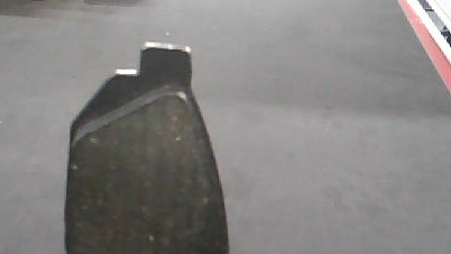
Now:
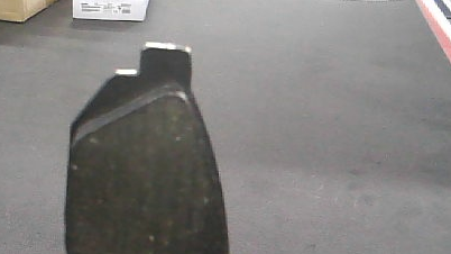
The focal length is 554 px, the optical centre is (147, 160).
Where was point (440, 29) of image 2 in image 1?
[407, 4]
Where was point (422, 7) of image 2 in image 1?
out of view
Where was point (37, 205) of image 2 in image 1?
hidden
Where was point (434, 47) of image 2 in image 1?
[400, 17]
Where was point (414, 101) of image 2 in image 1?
[380, 57]
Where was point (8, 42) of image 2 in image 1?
[31, 14]
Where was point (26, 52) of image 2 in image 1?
[48, 22]
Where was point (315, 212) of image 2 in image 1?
[295, 133]
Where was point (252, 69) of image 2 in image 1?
[244, 34]
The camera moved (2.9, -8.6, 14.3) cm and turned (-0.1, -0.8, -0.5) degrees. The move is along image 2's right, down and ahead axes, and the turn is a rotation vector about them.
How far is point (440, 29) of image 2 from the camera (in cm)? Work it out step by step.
In image 1: (407, 4)
Lens distortion: small
Corrected for the turn = (407, 4) rotated by (0.1, 0.8, 0.5) degrees = (418, 4)
Shift in y = 4 - 29 = -25 px
Pixels from centre = 4 - 160 = -156 px
Depth = (focal length * move down - pixels from centre * move ahead) / shift = (554 * (-8.6) - (-156) * 14.3) / (-25) = (-4764.4 - (-2230.8)) / (-25) = -2533.6 / (-25) = 101.3 cm
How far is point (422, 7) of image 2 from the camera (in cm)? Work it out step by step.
In image 1: out of view, so can't triangulate
Depth: about 114.2 cm
